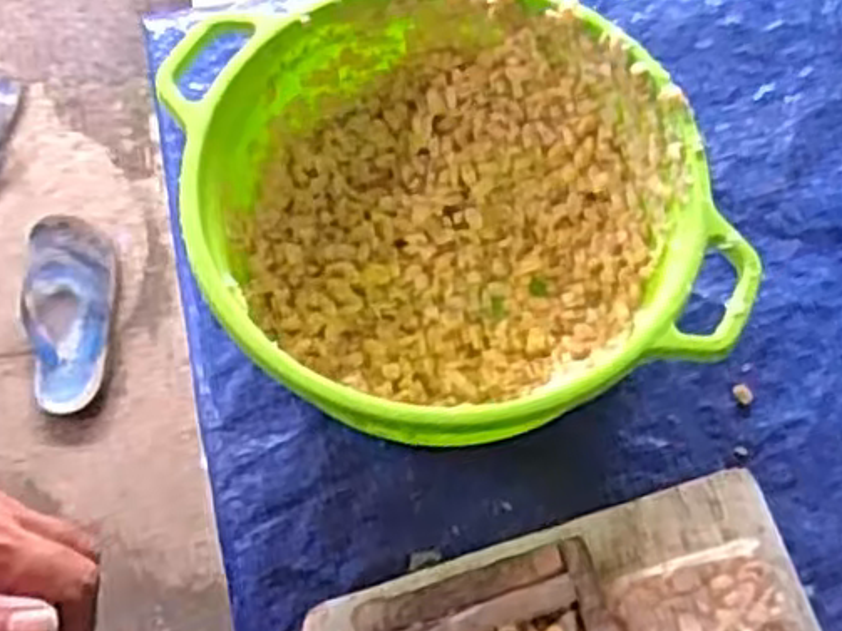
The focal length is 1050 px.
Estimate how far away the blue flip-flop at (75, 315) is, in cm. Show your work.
Endpoints: (79, 217), (53, 416)
Actual size ≈ 25.7 cm
Size in the image = √((79 - 53)² + (416 - 217)²) = 201 px
Depth = focal length · actual size / size in the image = 1050 · 25.7 / 201 = 134.3 cm
